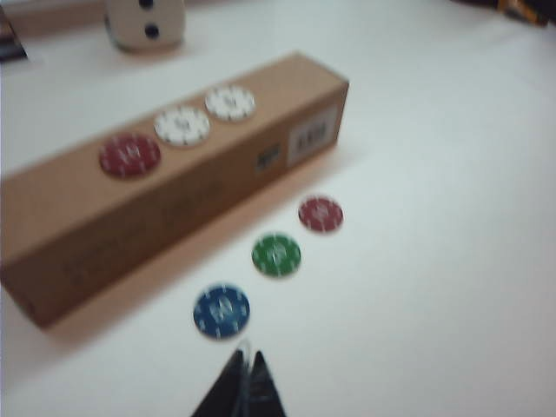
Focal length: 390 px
Operator: How far is the dark red chip located at [128, 154] from where the fingertips are, in centimetres? Digits only.
Robot: 21.0
Operator: How far is the rectangular box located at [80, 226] from where the fingertips are, in centimetres? Digits only.
Robot: 17.7
